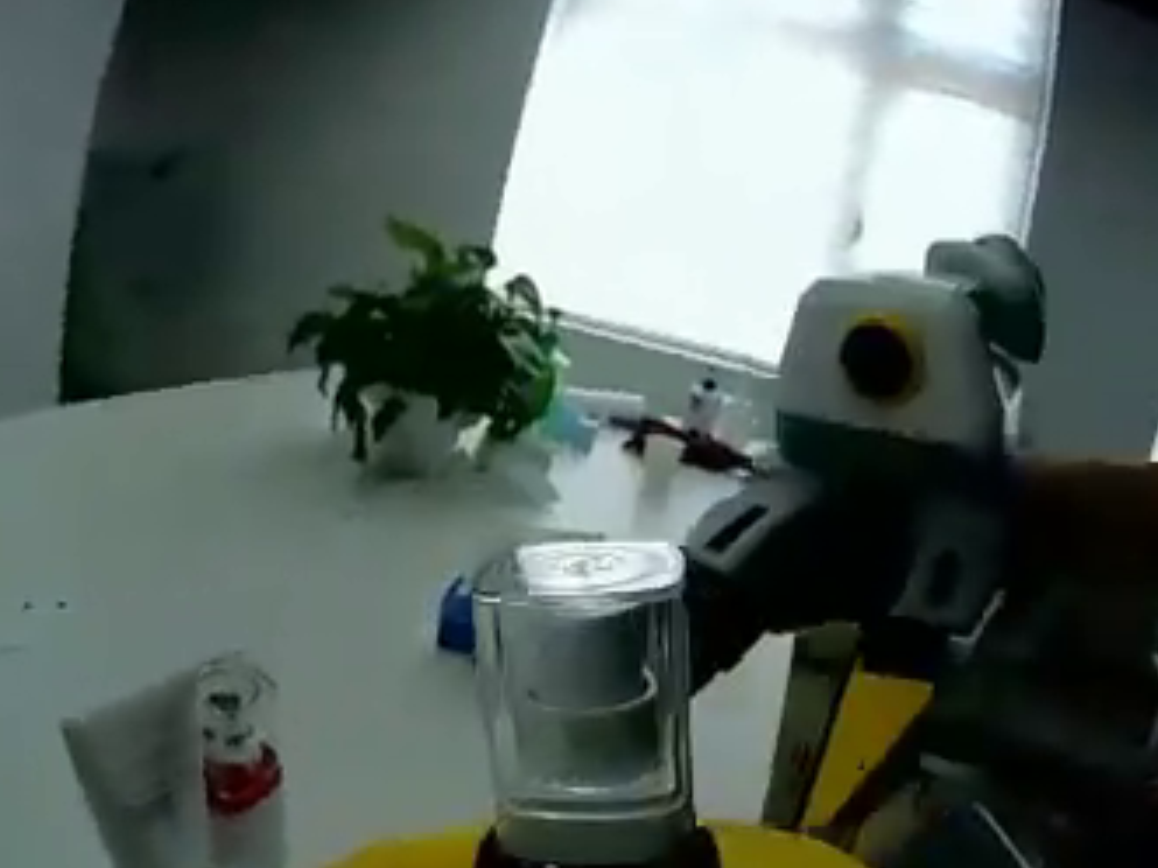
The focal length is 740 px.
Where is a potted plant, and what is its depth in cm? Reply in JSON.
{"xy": [439, 351], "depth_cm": 99.8}
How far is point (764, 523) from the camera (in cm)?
22.5
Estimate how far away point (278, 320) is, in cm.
284.0
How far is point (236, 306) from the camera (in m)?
2.877
